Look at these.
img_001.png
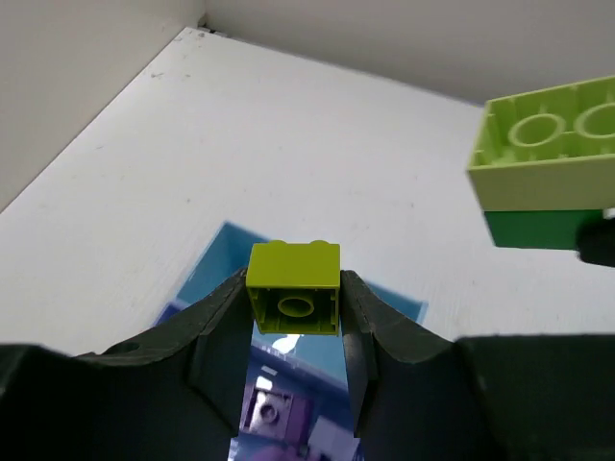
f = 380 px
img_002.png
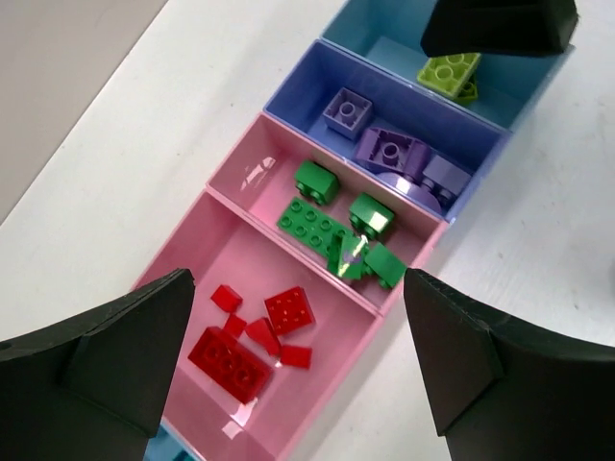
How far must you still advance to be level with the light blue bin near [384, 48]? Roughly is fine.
approx. 286 mm
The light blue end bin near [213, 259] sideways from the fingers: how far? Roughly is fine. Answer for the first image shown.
left: 69 mm
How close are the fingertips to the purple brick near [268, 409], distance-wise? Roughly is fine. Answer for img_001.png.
approx. 167 mm
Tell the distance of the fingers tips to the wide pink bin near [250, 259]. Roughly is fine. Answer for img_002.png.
approx. 200 mm
